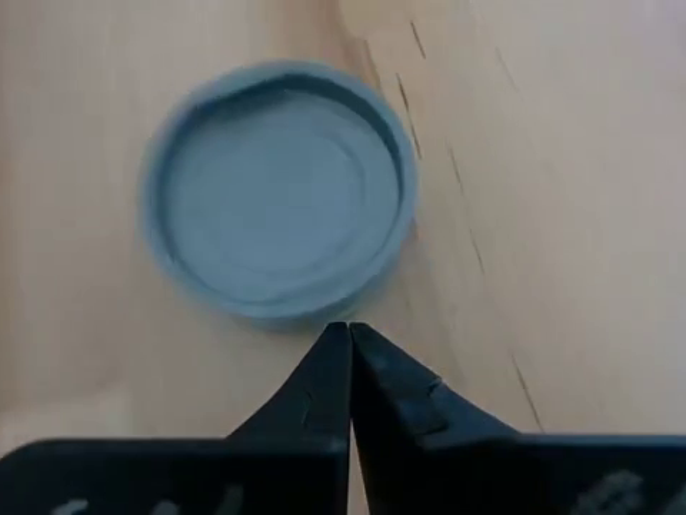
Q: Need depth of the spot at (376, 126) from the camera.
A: roughly 13.0 centimeters
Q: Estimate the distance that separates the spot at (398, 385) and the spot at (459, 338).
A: roughly 6.2 centimeters
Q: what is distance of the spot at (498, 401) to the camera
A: roughly 12.6 centimeters
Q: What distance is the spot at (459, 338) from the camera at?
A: roughly 13.1 centimeters
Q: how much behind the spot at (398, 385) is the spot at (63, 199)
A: roughly 7.4 centimeters
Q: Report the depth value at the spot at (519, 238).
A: roughly 13.8 centimeters
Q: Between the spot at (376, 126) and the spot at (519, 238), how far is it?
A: roughly 5.2 centimeters
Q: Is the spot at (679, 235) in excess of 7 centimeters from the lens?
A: yes
